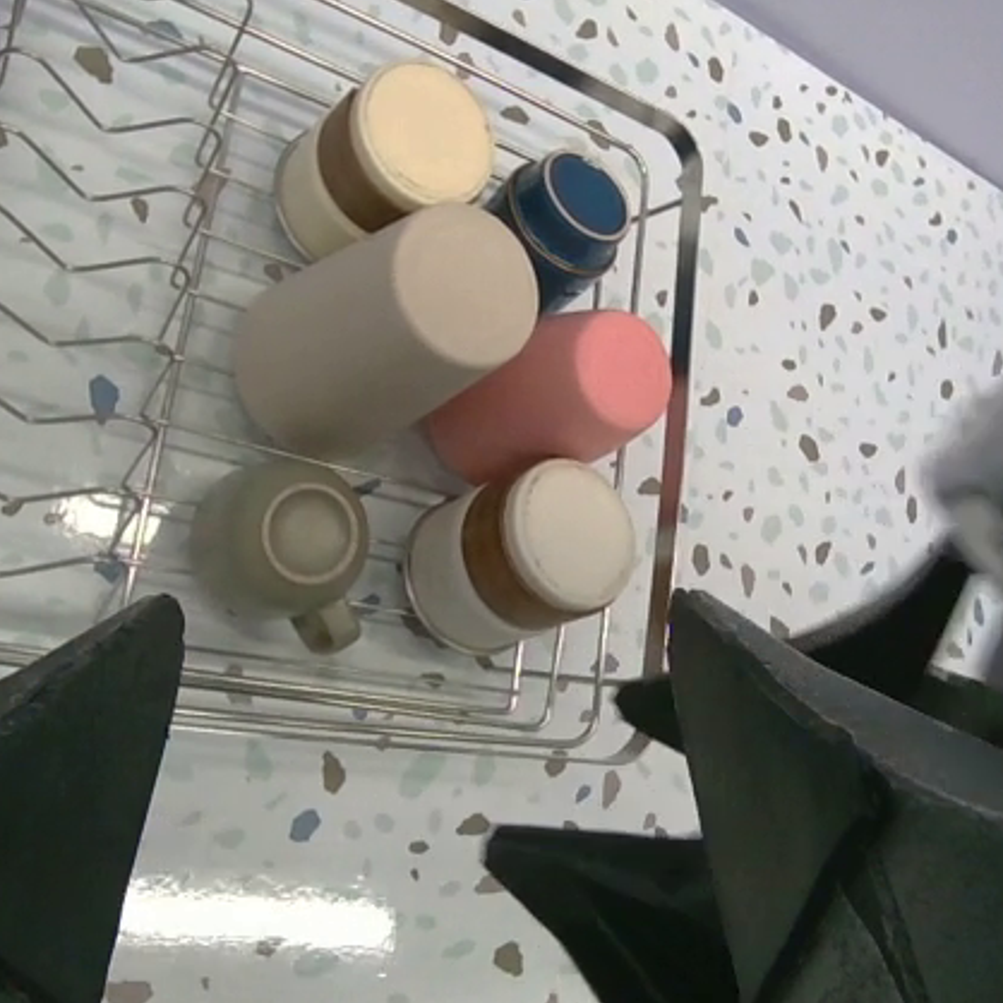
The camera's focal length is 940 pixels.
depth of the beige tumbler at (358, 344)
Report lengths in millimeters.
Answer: Somewhere near 341 millimeters.
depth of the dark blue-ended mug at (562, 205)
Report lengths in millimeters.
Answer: Somewhere near 415 millimeters.
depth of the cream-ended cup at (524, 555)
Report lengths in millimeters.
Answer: Somewhere near 372 millimeters.
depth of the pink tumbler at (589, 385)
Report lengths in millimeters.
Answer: Somewhere near 381 millimeters.
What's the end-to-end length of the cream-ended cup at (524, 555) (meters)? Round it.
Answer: About 0.11 meters, I think.
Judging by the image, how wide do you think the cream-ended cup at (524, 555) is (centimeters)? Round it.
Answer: Just about 7 centimeters.
